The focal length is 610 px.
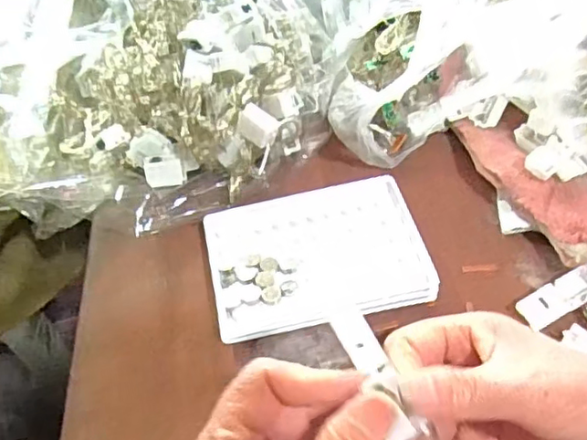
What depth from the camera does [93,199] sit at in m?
0.439

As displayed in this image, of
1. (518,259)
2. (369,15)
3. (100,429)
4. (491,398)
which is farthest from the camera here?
(369,15)

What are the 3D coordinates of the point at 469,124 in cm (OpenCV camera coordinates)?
(13.1, -7.1, 44.9)

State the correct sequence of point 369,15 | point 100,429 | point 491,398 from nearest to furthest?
point 491,398
point 100,429
point 369,15

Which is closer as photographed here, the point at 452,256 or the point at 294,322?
the point at 294,322

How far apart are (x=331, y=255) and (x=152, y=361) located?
12.3 cm

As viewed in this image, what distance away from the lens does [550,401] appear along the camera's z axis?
0.732 ft

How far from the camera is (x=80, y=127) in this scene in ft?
1.495

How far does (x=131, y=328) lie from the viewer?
37.8 centimetres

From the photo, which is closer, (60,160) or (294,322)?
(294,322)

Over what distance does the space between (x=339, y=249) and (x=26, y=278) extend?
27.7 centimetres

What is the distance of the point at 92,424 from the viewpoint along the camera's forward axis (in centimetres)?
33.6

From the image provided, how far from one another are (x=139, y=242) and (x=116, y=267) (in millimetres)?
22

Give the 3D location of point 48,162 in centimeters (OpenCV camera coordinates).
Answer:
(-16.8, -3.9, 43.3)

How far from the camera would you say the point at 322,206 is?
0.410 meters

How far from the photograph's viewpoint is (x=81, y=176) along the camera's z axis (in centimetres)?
43.3

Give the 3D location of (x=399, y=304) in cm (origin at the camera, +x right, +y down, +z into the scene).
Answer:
(6.3, 5.0, 36.4)

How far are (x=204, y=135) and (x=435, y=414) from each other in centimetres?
26.1

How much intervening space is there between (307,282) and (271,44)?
200 mm

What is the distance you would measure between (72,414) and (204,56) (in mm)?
242

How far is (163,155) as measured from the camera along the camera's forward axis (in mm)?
432

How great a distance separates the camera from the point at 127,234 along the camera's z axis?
0.426 metres
